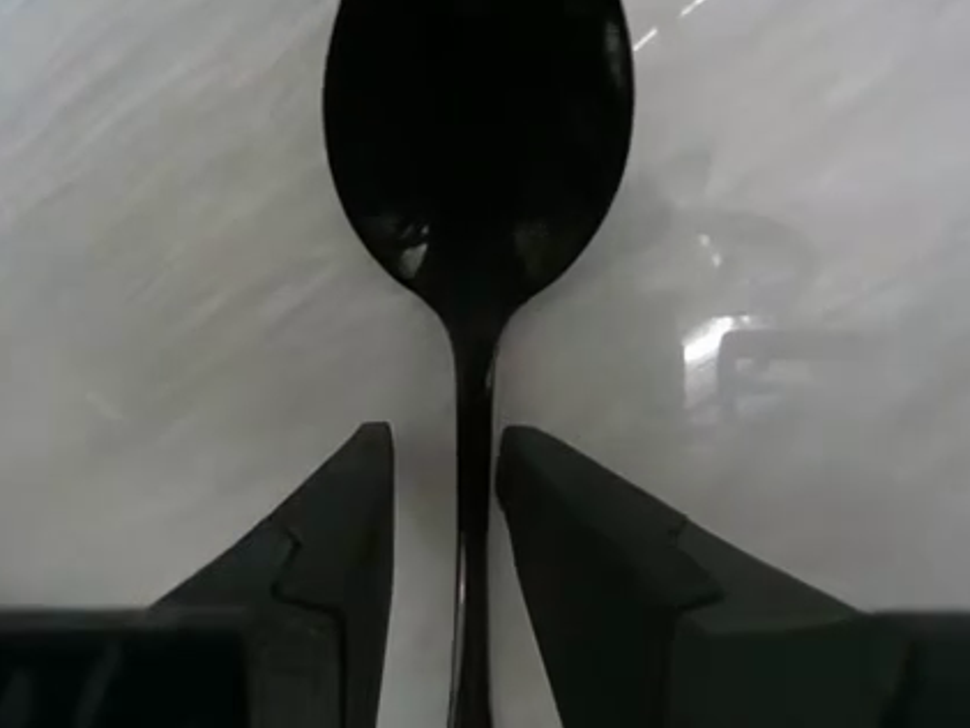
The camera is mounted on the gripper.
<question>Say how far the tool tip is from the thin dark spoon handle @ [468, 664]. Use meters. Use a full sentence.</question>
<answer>Measured from the fingertips, the thin dark spoon handle @ [468, 664] is 0.028 m away.</answer>
